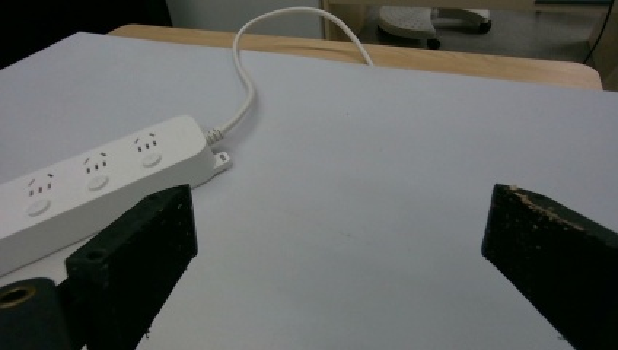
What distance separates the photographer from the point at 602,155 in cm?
24.5

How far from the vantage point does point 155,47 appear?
50.3 cm

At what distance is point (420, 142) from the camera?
27.9 centimetres

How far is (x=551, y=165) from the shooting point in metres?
0.244

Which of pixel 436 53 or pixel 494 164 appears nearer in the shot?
pixel 494 164

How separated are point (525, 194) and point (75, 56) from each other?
653mm

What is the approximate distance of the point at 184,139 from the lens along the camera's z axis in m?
0.270

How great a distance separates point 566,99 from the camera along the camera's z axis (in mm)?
298

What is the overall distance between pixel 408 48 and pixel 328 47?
0.111m

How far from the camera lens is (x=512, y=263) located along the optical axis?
8.1 centimetres

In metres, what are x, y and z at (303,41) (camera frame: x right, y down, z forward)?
(-0.007, -0.200, 0.476)

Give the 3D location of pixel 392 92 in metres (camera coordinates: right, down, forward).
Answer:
(0.090, -0.088, 0.338)

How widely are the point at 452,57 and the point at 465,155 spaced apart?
20.5cm

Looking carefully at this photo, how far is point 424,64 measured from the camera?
0.399 m

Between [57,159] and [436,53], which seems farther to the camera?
[436,53]

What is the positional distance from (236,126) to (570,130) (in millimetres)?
304

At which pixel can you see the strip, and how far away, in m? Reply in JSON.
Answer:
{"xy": [94, 187], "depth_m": 0.237}

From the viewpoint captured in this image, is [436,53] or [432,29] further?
[432,29]
